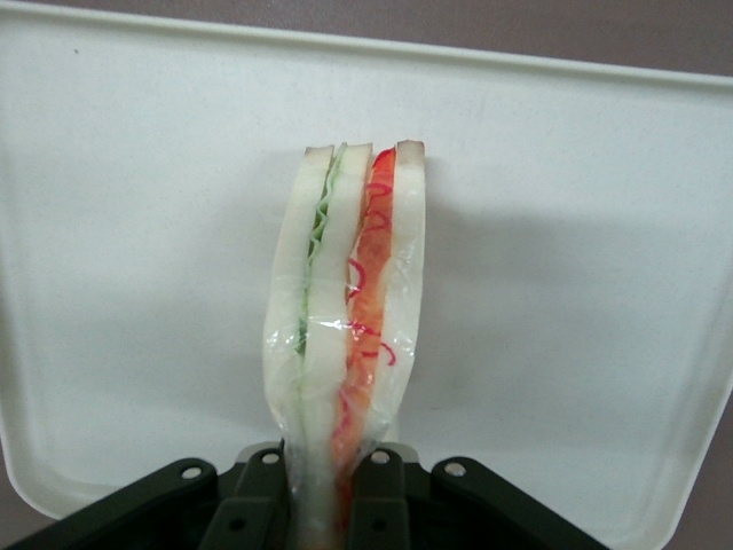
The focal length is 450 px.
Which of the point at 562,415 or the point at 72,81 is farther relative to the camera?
the point at 562,415

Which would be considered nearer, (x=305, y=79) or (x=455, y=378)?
(x=305, y=79)

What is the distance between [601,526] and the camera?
0.26m

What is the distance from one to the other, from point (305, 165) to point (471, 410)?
0.511 feet

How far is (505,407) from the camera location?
0.785 ft

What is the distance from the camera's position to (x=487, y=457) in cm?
24.9

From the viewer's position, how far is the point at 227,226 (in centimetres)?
21.3

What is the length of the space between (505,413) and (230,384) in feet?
0.49

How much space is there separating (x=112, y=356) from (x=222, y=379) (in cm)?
5.9

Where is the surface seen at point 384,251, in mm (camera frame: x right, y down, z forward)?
(5, -10, 144)

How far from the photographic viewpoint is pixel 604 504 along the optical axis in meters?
0.26

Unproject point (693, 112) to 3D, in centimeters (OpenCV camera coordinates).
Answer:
(14.2, -7.4, 19.3)

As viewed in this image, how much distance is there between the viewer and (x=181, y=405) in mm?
243

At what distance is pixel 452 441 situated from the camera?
0.809ft

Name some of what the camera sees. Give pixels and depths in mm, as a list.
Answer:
- sandwich (345,332): 128 mm

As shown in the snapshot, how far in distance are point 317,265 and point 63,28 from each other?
0.523 feet

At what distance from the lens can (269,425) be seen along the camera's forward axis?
24.7 cm

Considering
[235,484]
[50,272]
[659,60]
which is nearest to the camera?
[235,484]
